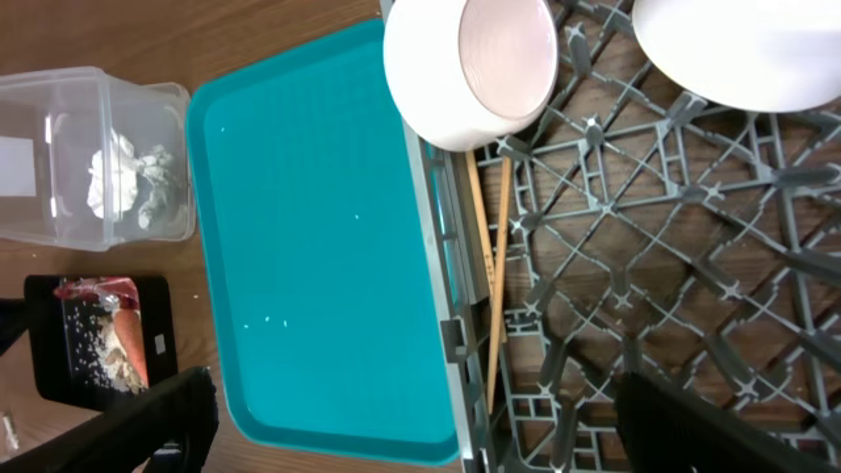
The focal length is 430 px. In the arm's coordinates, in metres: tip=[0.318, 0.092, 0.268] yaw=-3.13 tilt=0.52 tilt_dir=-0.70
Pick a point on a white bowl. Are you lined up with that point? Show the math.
White bowl: at (471, 50)
Going straight down, the gripper lands at: (551, 249)
Offset right in the picture ≈ -0.035 m
Offset up in the picture ≈ 0.122 m
Picture right, in the arm's axes = (cos(yaw), sin(yaw)) = (cos(-3.13), sin(-3.13)) = (-1.000, -0.012)
Picture up, in the arm's axes = (-sin(yaw), cos(yaw)) = (0.012, -1.000)
Move = offset right × picture right + offset up × picture up = -0.035 × (-1.000, -0.012) + 0.122 × (0.012, -1.000) = (0.036, -0.122) m
Goal = tip + move = (0.318, 0.092) + (0.036, -0.122) = (0.354, -0.030) m
Distance to move = √(0.036² + (-0.122)²) = 0.127 m
Lined up (within 0.02 m)? 0.127 ≥ 0.02, so no
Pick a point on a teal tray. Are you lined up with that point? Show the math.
Teal tray: at (331, 354)
Going straight down, the gripper lands at: (551, 249)
Offset right in the picture ≈ -0.215 m
Offset up in the picture ≈ -0.124 m
Picture right, in the arm's axes = (cos(yaw), sin(yaw)) = (cos(-3.13), sin(-3.13)) = (-1.000, -0.012)
Picture up, in the arm's axes = (-sin(yaw), cos(yaw)) = (0.012, -1.000)
Move = offset right × picture right + offset up × picture up = -0.215 × (-1.000, -0.012) + (-0.124) × (0.012, -1.000) = (0.214, 0.127) m
Goal = tip + move = (0.318, 0.092) + (0.214, 0.127) = (0.532, 0.219) m
Distance to move = √(0.214² + 0.127²) = 0.249 m
Lined up (within 0.02 m)? 0.249 ≥ 0.02, so no
